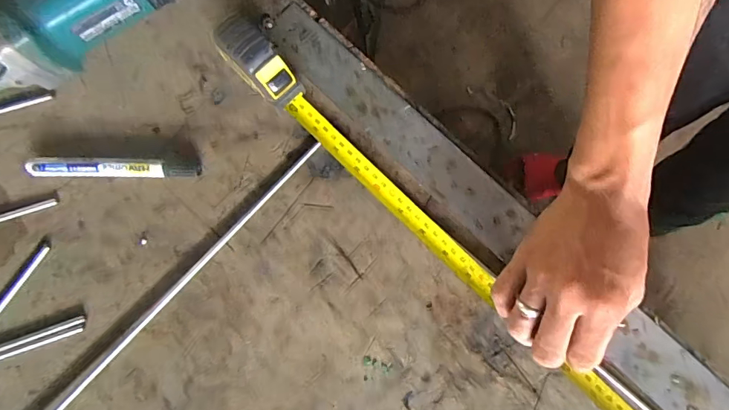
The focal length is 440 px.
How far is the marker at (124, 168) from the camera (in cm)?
36.9
